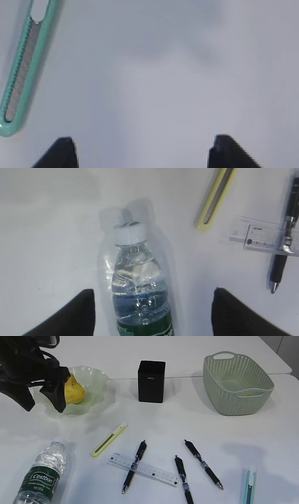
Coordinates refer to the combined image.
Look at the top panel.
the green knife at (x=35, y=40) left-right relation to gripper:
left
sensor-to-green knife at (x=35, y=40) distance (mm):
272
